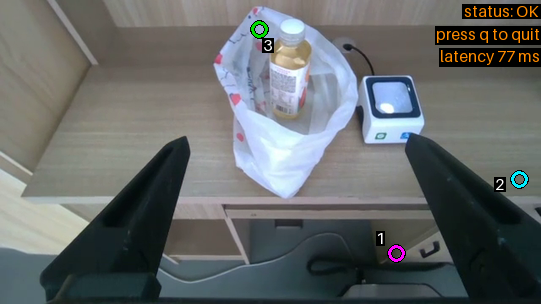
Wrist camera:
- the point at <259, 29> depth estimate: 55.3 centimetres.
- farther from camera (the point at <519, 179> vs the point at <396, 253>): The point at <396, 253>.
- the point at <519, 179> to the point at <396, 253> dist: 51.7 centimetres.
